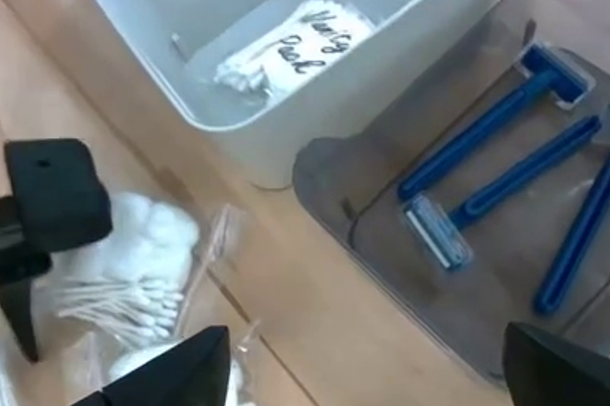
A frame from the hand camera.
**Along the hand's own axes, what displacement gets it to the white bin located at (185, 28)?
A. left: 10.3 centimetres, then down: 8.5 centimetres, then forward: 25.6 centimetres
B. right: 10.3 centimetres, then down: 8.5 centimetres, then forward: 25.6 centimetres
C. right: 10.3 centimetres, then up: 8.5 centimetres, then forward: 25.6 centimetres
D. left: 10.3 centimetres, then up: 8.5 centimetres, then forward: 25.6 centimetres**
D. left: 10.3 centimetres, then up: 8.5 centimetres, then forward: 25.6 centimetres

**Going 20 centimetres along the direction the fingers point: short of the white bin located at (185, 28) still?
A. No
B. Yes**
B. Yes

